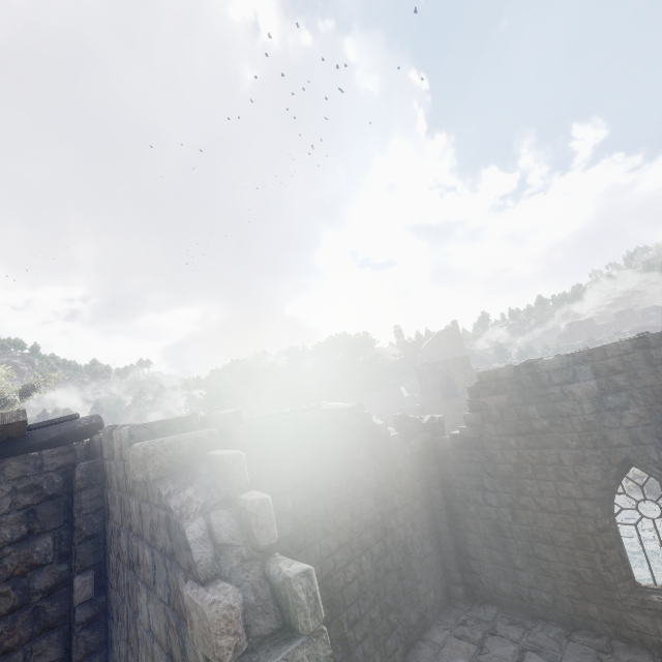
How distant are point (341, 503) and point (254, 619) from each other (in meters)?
6.72

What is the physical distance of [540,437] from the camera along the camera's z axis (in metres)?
9.21

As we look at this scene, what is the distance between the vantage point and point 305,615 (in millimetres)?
2246

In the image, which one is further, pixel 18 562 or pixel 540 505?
pixel 540 505

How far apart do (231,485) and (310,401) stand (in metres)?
64.6

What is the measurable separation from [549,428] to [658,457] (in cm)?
212

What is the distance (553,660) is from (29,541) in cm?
1104

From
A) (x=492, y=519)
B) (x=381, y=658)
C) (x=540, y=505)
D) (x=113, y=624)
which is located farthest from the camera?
(x=492, y=519)

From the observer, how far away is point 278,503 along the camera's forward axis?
7.36 m

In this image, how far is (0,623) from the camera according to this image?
14.0 ft

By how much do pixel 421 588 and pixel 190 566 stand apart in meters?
9.95

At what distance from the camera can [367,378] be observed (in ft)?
258

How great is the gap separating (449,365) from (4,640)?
36901 millimetres

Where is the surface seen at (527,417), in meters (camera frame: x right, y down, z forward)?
(5.60, 2.47, 9.45)

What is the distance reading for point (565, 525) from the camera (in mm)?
8781

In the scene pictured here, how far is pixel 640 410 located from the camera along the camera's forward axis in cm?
777

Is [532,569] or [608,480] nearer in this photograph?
[608,480]

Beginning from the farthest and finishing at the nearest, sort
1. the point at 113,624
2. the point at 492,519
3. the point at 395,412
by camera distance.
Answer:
1. the point at 395,412
2. the point at 492,519
3. the point at 113,624

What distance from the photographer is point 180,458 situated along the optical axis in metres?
3.27

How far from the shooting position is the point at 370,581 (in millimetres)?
8516

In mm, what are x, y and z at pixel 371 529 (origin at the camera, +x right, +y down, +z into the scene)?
(1113, 5395, 9016)

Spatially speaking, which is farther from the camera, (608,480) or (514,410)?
(514,410)

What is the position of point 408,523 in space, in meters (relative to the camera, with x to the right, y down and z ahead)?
(2.34, 5.86, 10.05)
